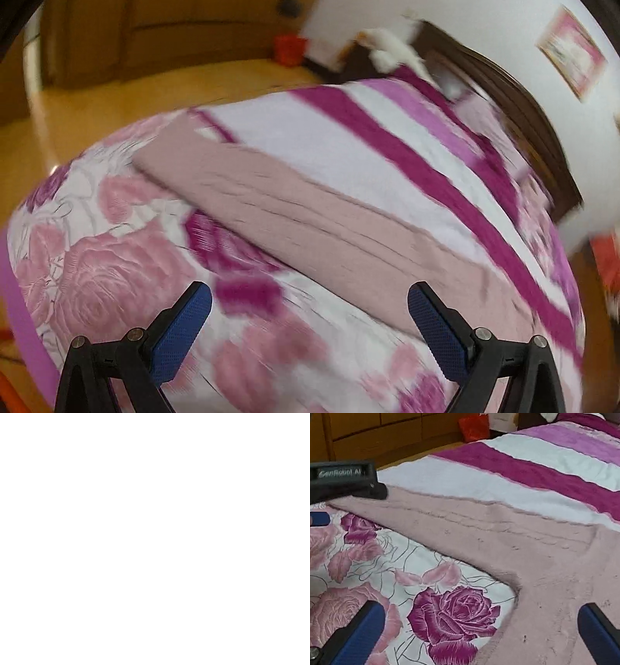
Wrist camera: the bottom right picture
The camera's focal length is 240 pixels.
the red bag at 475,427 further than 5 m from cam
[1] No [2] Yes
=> 1
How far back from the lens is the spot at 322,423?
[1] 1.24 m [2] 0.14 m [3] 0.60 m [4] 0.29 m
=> 1
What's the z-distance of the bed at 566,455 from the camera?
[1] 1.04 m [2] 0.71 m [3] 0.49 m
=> 2
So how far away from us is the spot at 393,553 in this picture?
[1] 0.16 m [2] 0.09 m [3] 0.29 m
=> 3
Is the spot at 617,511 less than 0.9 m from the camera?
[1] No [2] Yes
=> 2
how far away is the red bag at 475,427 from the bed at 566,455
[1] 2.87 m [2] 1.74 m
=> 2
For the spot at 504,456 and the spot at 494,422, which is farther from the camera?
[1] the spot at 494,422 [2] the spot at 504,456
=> 1
